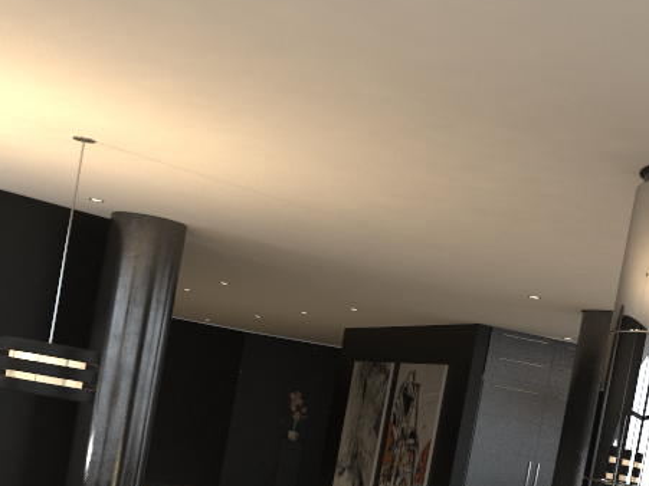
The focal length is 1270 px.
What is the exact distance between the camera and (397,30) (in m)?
4.05

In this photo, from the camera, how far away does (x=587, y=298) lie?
9489 mm

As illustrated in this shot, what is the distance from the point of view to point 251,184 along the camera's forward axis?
7.09 metres

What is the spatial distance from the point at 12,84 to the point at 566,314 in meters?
6.23

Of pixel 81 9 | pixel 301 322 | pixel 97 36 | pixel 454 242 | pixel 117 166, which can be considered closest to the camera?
pixel 81 9

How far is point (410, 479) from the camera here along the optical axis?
13241 millimetres

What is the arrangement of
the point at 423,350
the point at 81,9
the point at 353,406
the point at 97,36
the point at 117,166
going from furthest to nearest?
1. the point at 353,406
2. the point at 423,350
3. the point at 117,166
4. the point at 97,36
5. the point at 81,9

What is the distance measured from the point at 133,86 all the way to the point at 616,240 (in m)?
2.94

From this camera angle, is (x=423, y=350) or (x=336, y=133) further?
(x=423, y=350)

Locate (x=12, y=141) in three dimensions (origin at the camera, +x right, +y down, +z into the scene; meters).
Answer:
(-1.70, -0.55, 6.97)

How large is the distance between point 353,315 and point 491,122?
9341 millimetres

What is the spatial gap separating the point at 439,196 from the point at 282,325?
11.3 m

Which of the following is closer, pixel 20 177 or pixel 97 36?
pixel 97 36

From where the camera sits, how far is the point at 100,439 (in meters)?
8.71

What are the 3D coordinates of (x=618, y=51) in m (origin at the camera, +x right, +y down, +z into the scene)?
(0.85, -0.54, 3.92)

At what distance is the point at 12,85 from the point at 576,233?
3072 mm

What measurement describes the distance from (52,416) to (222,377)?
11.1 m

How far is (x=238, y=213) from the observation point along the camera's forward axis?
8198mm

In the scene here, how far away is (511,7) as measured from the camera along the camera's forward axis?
370 centimetres

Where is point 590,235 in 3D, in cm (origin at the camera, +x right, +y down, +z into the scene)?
(140, -3, 694)

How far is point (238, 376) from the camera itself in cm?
2028

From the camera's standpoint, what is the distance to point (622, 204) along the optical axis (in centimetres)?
605

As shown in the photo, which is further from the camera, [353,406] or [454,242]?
[353,406]
